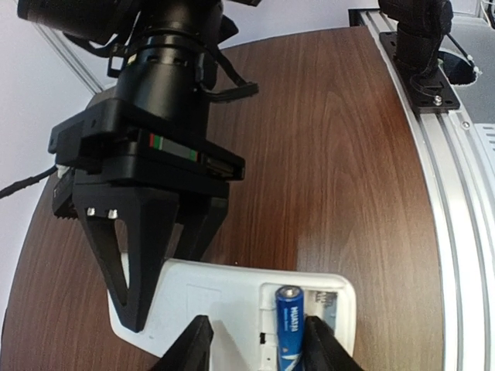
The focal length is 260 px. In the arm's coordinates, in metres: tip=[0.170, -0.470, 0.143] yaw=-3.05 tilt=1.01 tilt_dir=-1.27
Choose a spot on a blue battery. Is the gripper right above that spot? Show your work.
Blue battery: pixel (289, 297)
Going straight down, the gripper lands at: (257, 328)
Offset right in the picture ~ 0.016 m
Offset up in the picture ~ 0.011 m
Picture right, in the arm's axes = (cos(yaw), sin(yaw)) = (cos(-3.05), sin(-3.05)) = (-0.996, -0.091)
Picture up, in the arm's axes = (-sin(yaw), cos(yaw)) = (0.091, -0.996)
Move = offset right * picture right + offset up * picture up = 0.016 * (-0.996, -0.091) + 0.011 * (0.091, -0.996) = (-0.015, -0.012) m
New position = tip + move = (0.170, -0.470) + (-0.015, -0.012) = (0.155, -0.482) m
Length of the move = sqrt((-0.015)**2 + (-0.012)**2) = 0.019 m
Lined up (within 0.02 m)? 0.019 < 0.02, so yes
